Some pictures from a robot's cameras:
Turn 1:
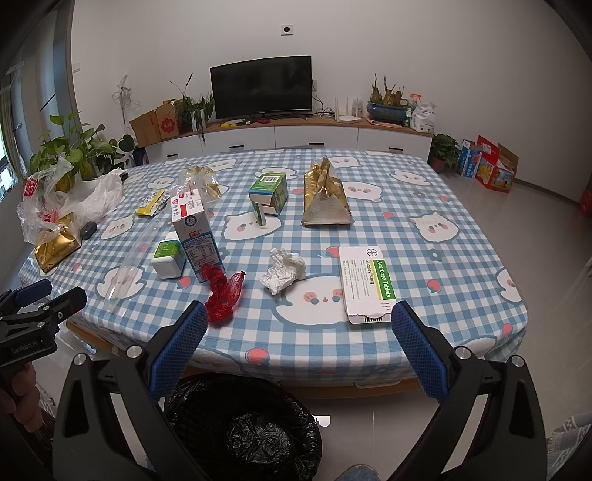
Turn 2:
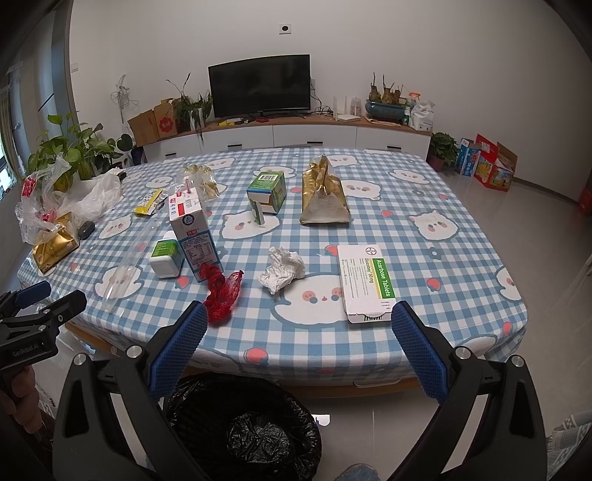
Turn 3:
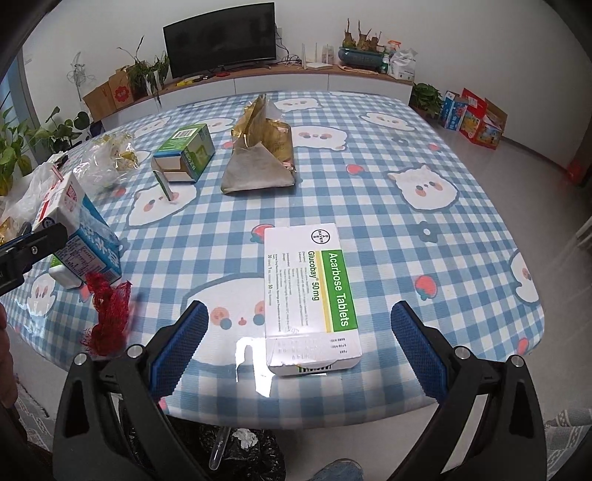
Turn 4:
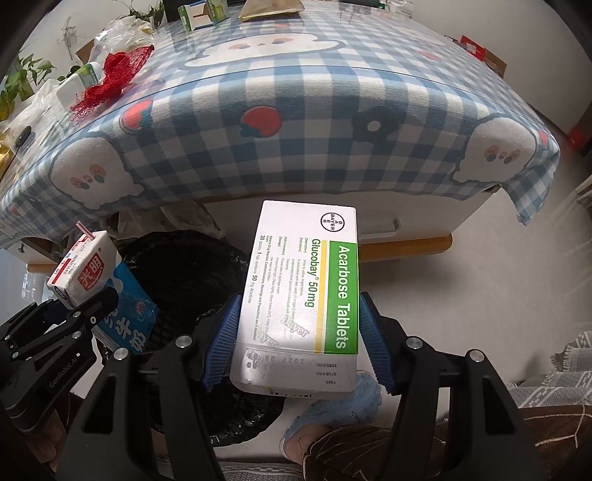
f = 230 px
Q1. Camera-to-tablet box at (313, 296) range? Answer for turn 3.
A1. 152 millimetres.

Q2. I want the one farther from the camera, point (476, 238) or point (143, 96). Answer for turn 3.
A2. Point (143, 96).

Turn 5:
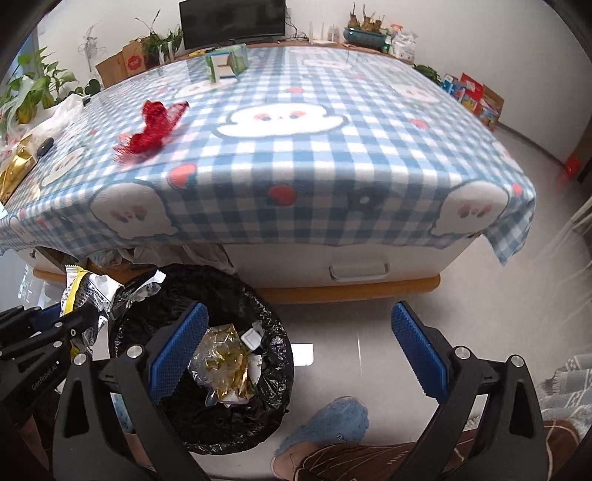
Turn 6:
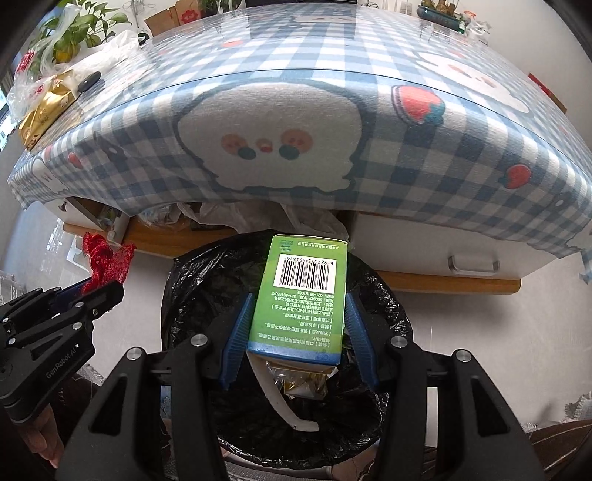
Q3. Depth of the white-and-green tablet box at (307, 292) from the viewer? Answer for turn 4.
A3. 114 millimetres.

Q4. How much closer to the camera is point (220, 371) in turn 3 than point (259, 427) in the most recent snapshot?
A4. 85 millimetres.

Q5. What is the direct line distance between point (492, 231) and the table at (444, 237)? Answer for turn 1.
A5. 1233 millimetres.

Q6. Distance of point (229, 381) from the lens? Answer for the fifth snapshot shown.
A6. 348 millimetres.

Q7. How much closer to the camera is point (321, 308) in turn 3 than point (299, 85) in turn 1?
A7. 1170 millimetres.

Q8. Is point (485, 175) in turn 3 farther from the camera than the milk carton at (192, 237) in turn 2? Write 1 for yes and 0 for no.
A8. 1

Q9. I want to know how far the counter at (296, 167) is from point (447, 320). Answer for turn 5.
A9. 643 millimetres.

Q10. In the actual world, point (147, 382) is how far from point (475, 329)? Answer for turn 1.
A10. 335 millimetres.

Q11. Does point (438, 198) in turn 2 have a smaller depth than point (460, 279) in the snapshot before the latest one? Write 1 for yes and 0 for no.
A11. 1

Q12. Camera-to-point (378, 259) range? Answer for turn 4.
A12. 378 millimetres.

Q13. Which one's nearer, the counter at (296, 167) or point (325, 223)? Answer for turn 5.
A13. The counter at (296, 167).

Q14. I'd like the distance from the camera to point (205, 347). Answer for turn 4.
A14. 70 millimetres.

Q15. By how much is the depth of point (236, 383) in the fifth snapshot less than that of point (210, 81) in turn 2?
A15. 902 millimetres.

